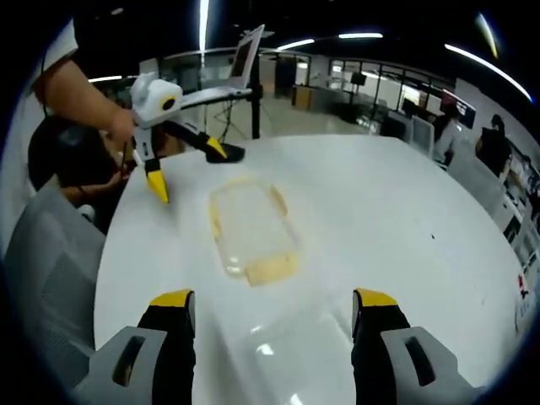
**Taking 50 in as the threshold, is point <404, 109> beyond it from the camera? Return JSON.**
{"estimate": true}

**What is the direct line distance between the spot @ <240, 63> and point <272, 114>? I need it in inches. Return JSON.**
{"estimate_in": 142.2}

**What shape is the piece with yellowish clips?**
It is roughly rectangular with rounded corners.

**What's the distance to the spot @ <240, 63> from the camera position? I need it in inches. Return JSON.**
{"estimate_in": 19.7}

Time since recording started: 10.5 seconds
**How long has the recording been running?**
10.5 seconds

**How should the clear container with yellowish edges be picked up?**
Grip it gently by its sides and lift it level, so it doesn't bend or slip.

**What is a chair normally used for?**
It is normally used for sitting on.

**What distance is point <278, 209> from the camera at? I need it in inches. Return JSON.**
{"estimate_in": 11.5}

